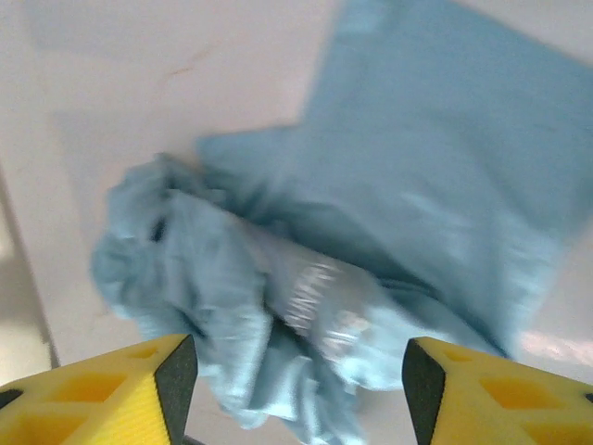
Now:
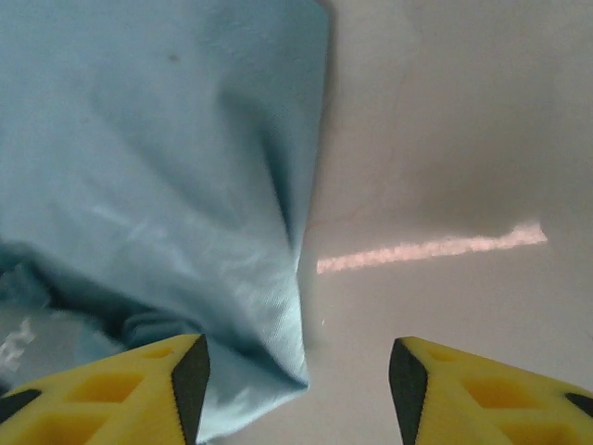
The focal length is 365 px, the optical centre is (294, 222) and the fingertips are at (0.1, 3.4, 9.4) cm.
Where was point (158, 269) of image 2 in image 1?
[432, 248]
